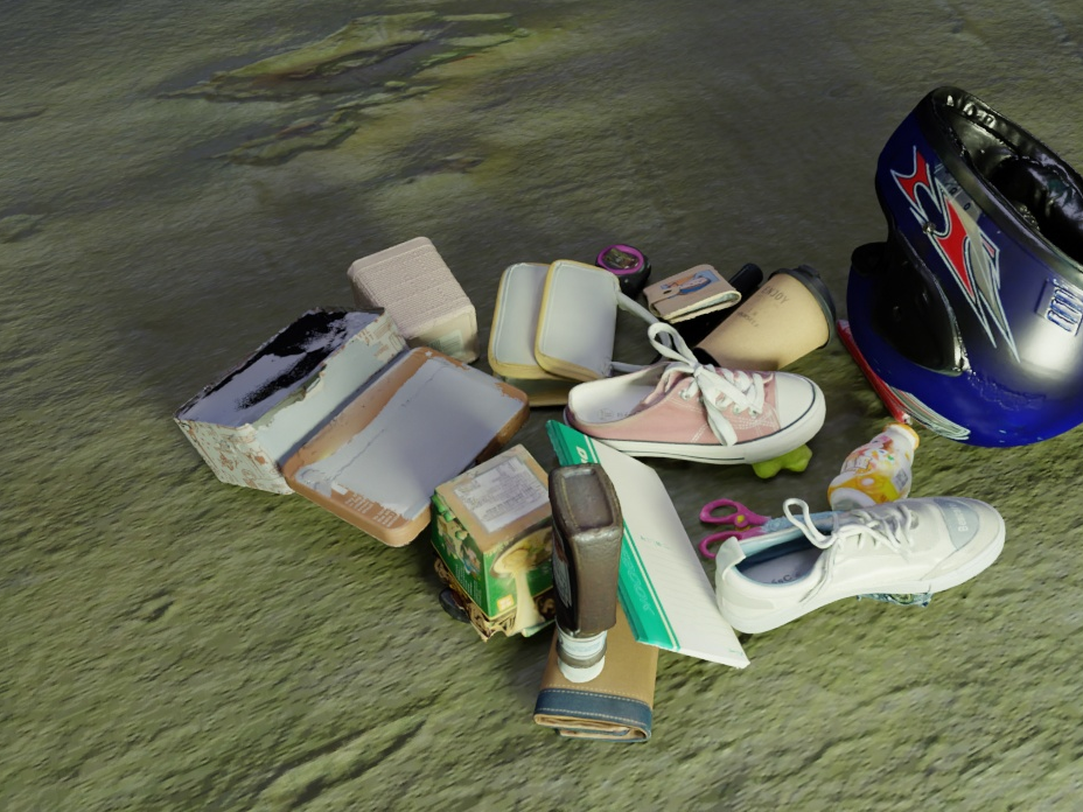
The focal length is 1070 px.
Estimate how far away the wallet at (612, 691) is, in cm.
84.4
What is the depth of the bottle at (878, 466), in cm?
96.3
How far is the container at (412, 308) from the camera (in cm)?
105.9
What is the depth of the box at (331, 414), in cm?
92.4
